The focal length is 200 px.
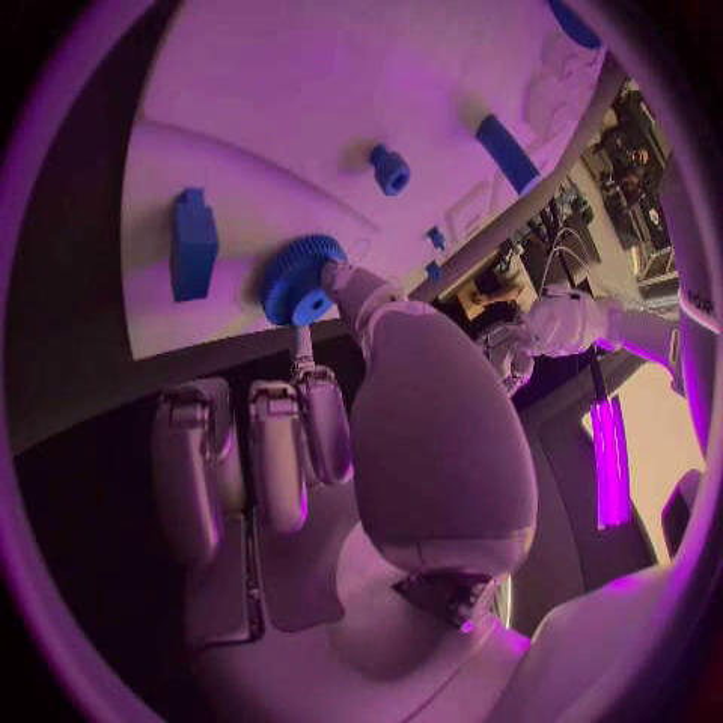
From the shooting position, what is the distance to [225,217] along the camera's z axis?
0.063 m

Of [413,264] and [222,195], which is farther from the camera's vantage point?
[413,264]

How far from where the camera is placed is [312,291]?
4.53 inches

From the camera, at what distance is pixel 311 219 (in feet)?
0.311

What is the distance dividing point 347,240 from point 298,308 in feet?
0.167

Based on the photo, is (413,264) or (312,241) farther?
(413,264)

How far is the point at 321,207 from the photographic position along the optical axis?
9.1cm

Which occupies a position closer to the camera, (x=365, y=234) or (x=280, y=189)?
(x=280, y=189)

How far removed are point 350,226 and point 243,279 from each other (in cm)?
7.0

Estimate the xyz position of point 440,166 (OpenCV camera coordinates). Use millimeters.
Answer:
(53, -98, 99)

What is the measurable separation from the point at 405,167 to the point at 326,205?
0.045 meters

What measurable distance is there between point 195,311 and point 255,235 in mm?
52

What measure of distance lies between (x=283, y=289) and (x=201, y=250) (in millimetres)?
67

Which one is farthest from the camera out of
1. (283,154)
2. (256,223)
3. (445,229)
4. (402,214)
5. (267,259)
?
(445,229)

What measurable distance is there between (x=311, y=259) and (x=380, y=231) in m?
0.066

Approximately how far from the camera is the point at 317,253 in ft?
0.350

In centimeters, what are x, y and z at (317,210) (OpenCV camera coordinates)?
(-2.0, -6.1, 9.1)

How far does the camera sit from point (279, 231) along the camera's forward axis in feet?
0.291

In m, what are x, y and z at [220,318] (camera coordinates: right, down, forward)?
(-0.089, -0.022, 0.115)

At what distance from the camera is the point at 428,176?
10.5cm

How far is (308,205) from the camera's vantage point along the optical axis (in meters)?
0.085

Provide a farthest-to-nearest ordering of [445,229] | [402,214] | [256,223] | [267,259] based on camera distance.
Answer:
[445,229] → [402,214] → [267,259] → [256,223]

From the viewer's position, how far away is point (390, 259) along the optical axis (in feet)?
0.658
